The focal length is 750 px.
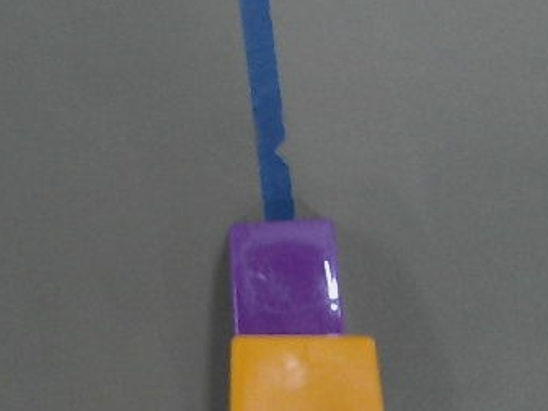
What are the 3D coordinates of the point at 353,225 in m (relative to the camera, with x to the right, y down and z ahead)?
(0.025, 0.006, 0.244)

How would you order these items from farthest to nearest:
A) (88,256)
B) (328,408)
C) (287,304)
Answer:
(88,256) > (287,304) > (328,408)

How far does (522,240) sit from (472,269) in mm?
19

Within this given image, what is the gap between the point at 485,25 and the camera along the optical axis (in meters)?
0.246

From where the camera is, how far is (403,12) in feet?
0.803

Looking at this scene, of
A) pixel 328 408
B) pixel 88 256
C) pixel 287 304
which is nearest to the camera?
pixel 328 408

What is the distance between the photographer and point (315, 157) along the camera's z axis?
24.4 centimetres

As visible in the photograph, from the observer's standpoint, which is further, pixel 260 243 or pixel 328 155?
pixel 328 155

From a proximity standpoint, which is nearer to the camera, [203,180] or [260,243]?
[260,243]

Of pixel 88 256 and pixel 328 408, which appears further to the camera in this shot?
pixel 88 256

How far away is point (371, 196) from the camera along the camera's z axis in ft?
0.802

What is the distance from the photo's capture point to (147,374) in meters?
0.242

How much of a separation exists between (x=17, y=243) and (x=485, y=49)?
0.164 m

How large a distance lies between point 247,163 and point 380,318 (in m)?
0.065

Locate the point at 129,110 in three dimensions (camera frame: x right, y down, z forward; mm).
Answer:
(-47, -31, 241)

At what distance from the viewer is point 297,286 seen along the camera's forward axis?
215 mm

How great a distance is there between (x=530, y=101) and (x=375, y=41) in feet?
0.177

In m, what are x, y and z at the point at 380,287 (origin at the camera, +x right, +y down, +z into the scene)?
(0.034, 0.026, 0.245)

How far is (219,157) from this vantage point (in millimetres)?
242

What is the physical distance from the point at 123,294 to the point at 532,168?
0.138 m

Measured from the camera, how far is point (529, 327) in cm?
24.6

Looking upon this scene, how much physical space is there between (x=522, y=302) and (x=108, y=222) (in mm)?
135

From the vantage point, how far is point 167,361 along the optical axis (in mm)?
242
